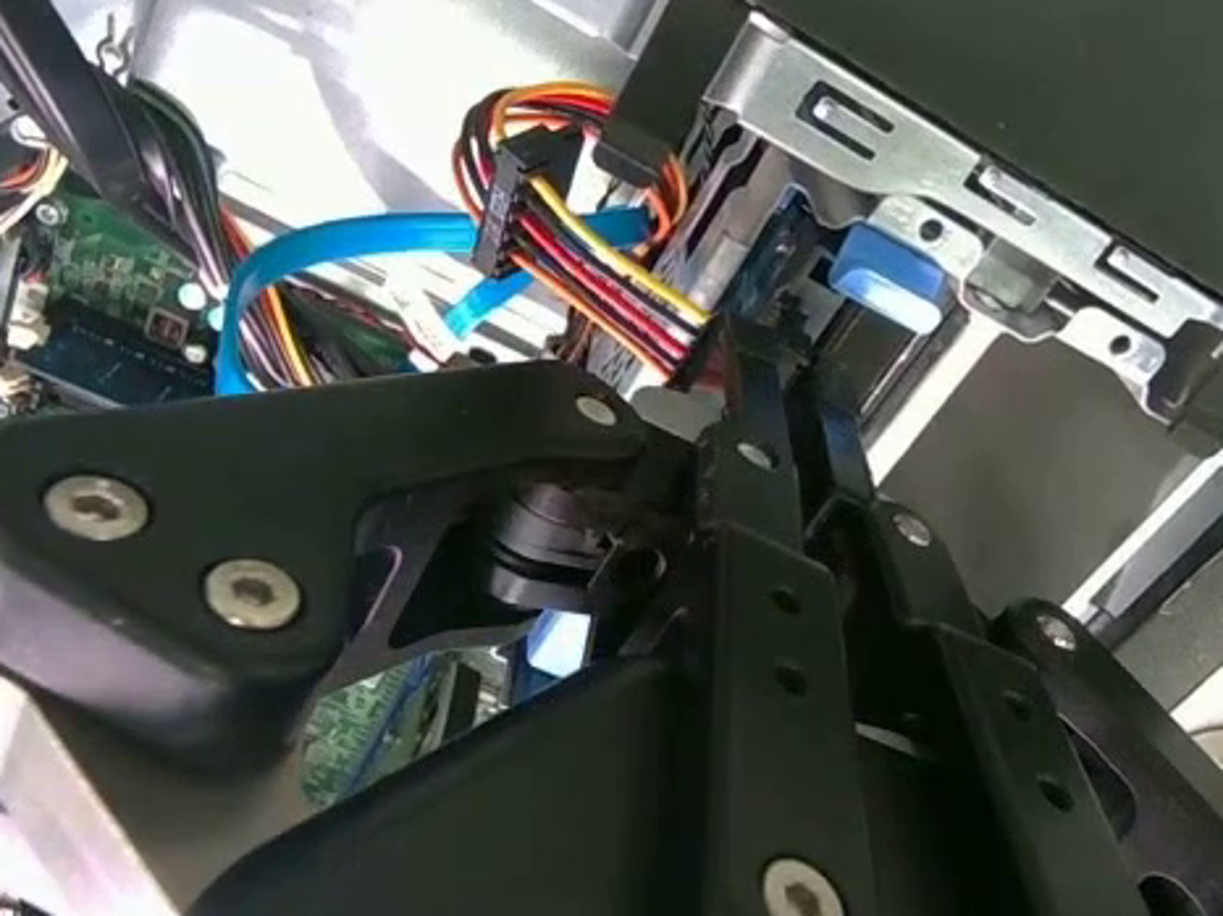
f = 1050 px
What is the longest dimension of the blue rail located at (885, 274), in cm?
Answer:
Taking its longest dimension, the blue rail located at (885, 274) measures about 1.7 centimeters.
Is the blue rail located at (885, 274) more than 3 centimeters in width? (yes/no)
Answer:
No
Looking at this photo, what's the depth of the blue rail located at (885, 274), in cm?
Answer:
The camera sees the blue rail located at (885, 274) at a depth of 14.7 centimeters.
